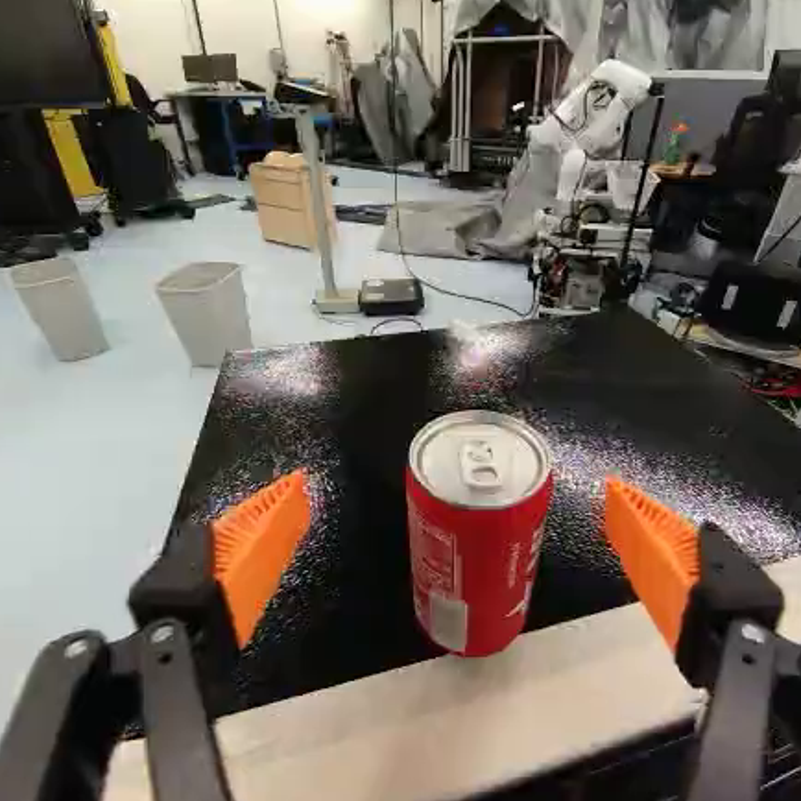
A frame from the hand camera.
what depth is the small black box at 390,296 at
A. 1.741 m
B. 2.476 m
B.

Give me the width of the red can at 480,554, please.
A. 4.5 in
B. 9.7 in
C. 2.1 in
C.

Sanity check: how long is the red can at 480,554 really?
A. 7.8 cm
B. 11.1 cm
B.

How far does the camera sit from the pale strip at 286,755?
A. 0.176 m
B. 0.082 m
A.

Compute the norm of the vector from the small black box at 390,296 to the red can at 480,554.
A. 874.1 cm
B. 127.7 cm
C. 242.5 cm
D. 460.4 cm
C.

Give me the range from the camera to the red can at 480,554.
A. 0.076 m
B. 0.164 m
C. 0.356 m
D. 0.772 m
B.

